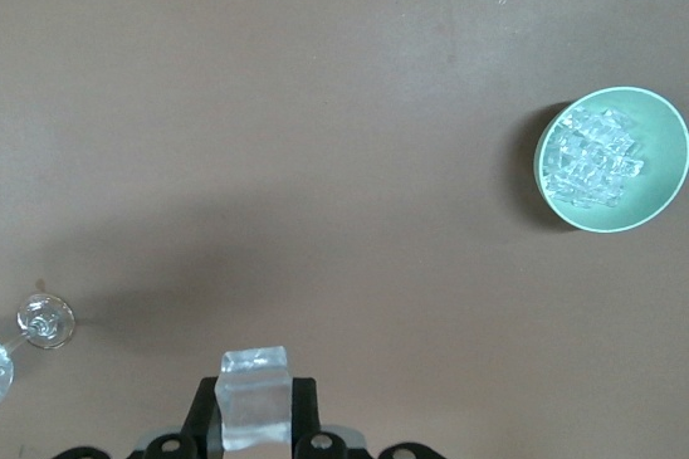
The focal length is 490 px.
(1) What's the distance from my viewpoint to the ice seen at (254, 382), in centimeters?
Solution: 14.3 cm
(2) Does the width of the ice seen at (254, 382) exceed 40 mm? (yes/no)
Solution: no
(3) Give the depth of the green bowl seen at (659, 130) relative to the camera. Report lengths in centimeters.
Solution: 45.4 cm
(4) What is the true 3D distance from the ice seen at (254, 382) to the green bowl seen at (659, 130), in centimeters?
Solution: 49.5 cm
